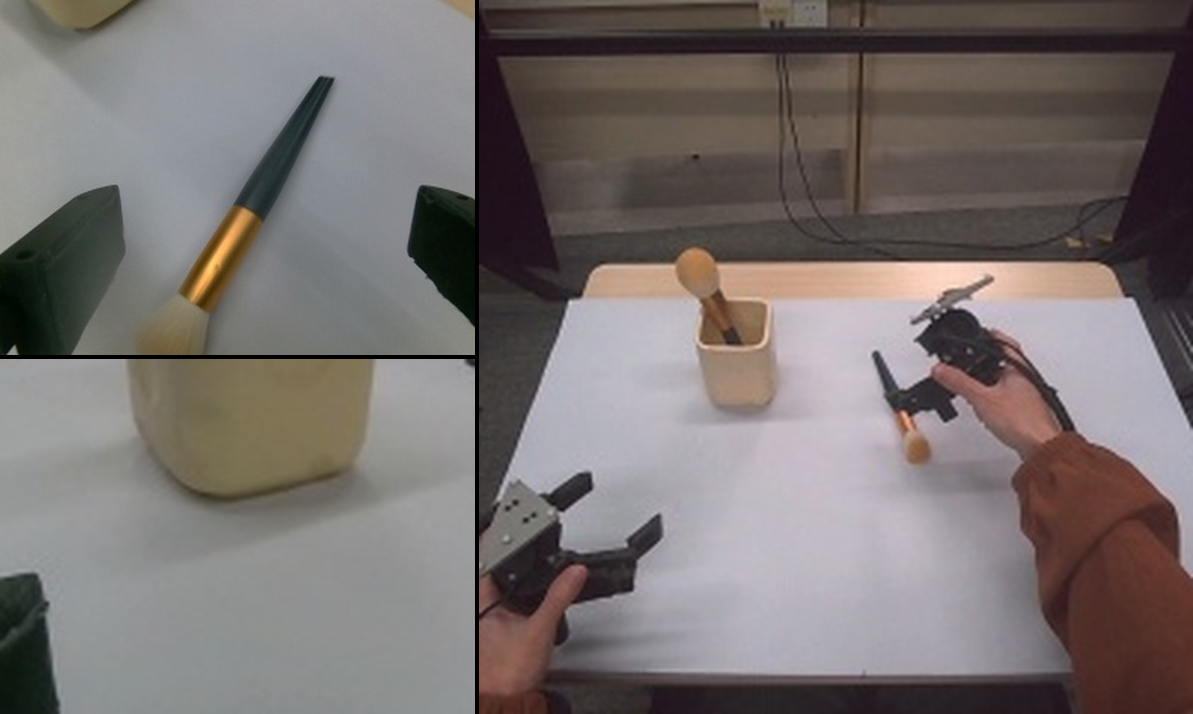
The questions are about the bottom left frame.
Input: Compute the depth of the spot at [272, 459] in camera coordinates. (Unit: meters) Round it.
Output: 0.29 meters
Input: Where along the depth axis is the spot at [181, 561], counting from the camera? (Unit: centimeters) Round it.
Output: 27 centimeters
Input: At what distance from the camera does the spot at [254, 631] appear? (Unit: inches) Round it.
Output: 9 inches
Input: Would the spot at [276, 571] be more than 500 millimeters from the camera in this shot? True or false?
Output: false
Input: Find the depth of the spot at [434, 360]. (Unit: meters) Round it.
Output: 0.43 meters
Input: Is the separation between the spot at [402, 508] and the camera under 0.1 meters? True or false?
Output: false
